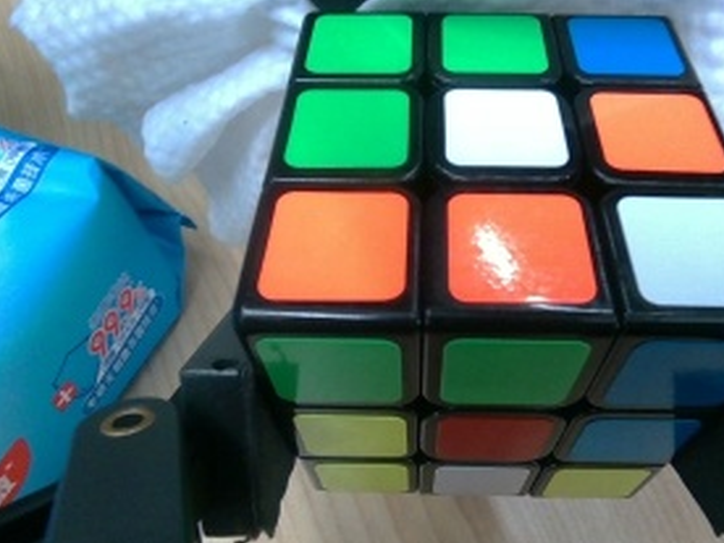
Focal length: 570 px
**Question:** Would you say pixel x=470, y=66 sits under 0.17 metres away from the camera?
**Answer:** Yes

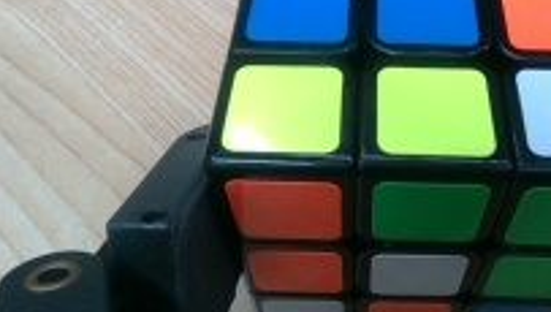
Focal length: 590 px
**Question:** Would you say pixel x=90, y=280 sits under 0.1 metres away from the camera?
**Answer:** Yes

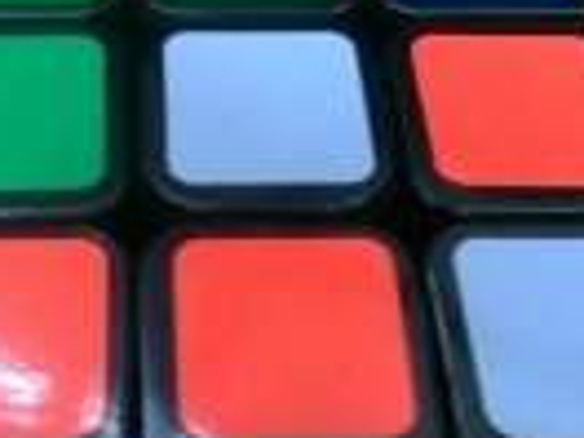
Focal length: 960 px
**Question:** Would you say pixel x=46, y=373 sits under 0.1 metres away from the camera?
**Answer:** Yes

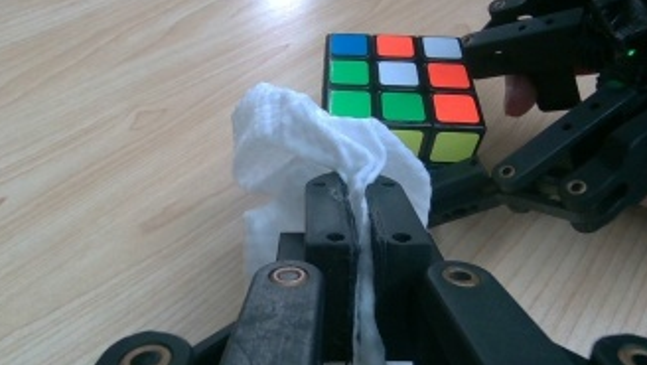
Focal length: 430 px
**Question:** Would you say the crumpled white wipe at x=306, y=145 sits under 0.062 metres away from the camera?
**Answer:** No

